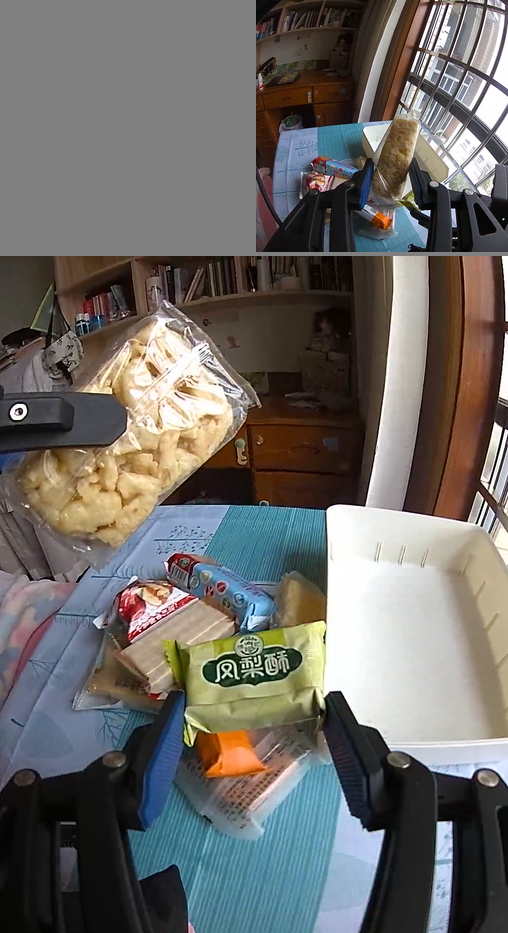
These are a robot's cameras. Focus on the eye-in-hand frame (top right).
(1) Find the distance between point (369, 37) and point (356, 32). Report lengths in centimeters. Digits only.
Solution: 52.8
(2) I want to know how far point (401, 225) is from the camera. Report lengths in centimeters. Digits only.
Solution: 27.0
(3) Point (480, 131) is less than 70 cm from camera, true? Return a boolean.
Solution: true
